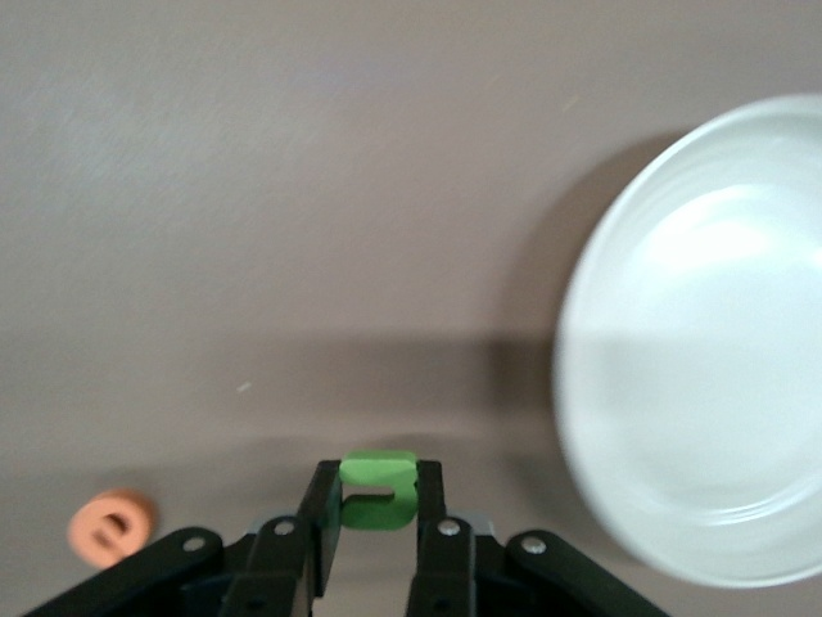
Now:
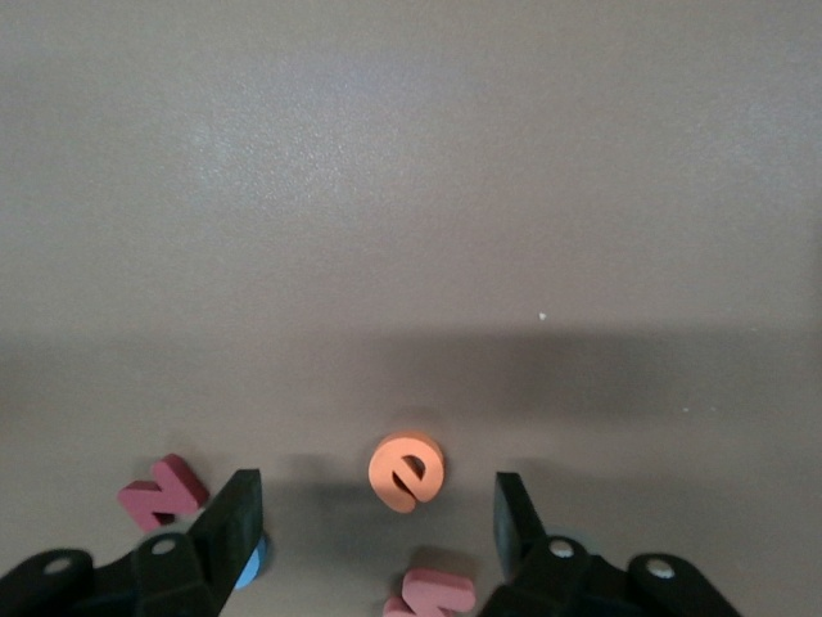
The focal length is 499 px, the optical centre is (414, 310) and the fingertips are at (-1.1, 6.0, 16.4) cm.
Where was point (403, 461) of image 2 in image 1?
[105, 520]
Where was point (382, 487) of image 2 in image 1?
[80, 546]
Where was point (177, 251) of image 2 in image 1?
out of view
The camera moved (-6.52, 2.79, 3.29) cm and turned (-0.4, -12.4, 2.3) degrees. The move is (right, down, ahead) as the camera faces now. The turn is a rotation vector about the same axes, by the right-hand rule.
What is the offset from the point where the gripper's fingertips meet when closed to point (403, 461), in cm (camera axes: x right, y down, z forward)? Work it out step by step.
Match in image 1: (105, 520)
Lens distortion: small
Without the rotation = (105, 520) rotated by (0.4, 12.4, -2.3) degrees = (247, 505)
Parallax in x = 247 - 403 = -156 px
Pixels from centre = 247 - 414 = -167 px
Depth = (focal length × move right - pixels from centre × move ahead) / parallax = (499 × (-6.52) - (-167) × 3.29) / (-156) = (-3253.48 - (-549.43)) / (-156) = -2704.05 / (-156) = 17.3 cm
Right of the camera = (x - centre x) × depth / focal length = (403 - 414) × 17.3 / 499 = -0.4 cm
Down from the camera = (y - centre y) × depth / focal length = (461 - 310) × 17.3 / 499 = 5.2 cm
Offset = (right, down, depth) - fingertips = (-0.4, 5.2, 17.3) - (-1.1, 6.0, 16.4) = (0.7, -0.8, 0.9) cm
Between the fingers? maybe
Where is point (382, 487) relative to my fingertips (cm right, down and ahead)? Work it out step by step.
Match in image 1: (80, 546)
Lens distortion: small
Without the rotation = (80, 546) rotated by (0.4, 12.4, -2.3) degrees = (227, 527)
Parallax in x = 227 - 382 = -155 px
Pixels from centre = 227 - 414 = -187 px
Depth = (focal length × move right - pixels from centre × move ahead) / parallax = (499 × (-6.52) - (-187) × 3.29) / (-155) = (-3253.48 - (-615.23)) / (-155) = -2638.25 / (-155) = 17.0 cm
Right of the camera = (x - centre x) × depth / focal length = (382 - 414) × 17.0 / 499 = -1.1 cm
Down from the camera = (y - centre y) × depth / focal length = (487 - 310) × 17.0 / 499 = 6.0 cm
Offset = (right, down, depth) - fingertips = (-1.1, 6.0, 17.0) - (-1.1, 6.0, 16.4) = (0.0, 0.0, 0.6) cm
Between the fingers? maybe
